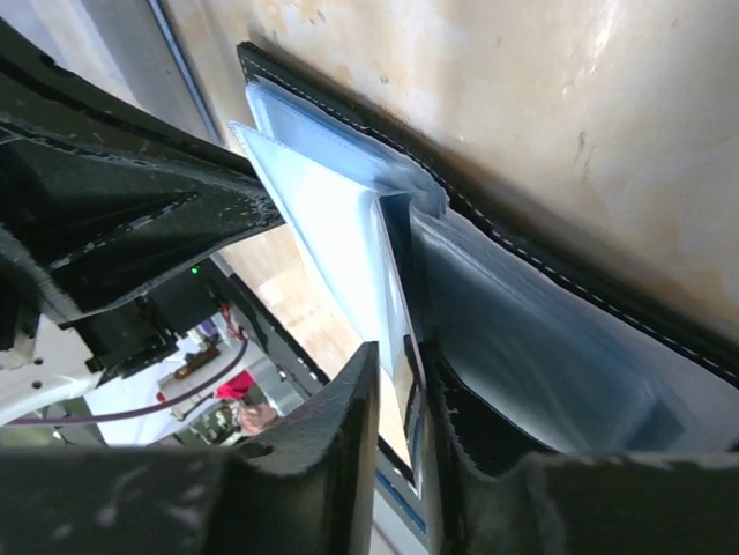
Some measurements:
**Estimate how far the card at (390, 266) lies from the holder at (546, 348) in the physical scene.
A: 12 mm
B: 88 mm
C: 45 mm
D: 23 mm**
C

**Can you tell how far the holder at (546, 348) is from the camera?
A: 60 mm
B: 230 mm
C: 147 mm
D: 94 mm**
D

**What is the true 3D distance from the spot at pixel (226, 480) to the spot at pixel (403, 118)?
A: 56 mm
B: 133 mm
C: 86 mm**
C

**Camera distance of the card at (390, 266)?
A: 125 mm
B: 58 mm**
A

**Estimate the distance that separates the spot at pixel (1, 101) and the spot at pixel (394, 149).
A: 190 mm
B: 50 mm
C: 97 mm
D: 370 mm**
C

